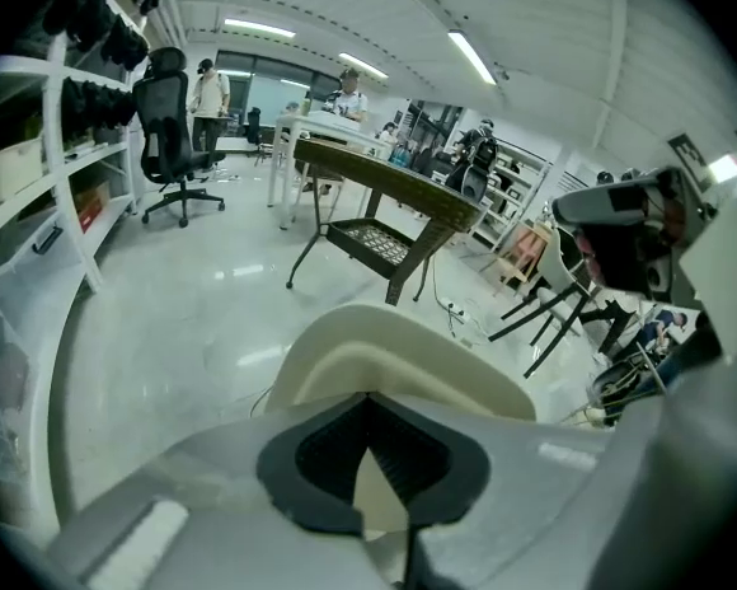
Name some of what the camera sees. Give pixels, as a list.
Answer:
- lid (394,351)

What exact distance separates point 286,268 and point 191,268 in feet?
1.684

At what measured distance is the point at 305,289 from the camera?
936 mm

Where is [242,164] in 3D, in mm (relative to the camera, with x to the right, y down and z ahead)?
(-2195, -2296, 2599)

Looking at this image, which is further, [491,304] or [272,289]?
[491,304]

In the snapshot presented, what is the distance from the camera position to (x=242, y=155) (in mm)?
3306

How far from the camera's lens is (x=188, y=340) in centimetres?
53.8

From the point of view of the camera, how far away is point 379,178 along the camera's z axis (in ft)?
1.396

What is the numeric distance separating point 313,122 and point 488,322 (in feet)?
5.767

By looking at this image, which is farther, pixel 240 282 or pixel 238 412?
pixel 240 282

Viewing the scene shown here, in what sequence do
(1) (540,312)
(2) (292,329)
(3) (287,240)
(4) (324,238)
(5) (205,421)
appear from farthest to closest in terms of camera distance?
(4) (324,238), (3) (287,240), (1) (540,312), (2) (292,329), (5) (205,421)

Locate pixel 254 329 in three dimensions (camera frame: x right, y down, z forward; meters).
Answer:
(-0.445, 0.138, 0.679)

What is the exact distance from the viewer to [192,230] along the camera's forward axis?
0.969 metres

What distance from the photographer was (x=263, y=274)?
91.8 centimetres

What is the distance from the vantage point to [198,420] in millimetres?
387

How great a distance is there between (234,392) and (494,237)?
13.501 feet

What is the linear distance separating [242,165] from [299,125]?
8.865 feet

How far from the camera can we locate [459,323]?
3.763 feet
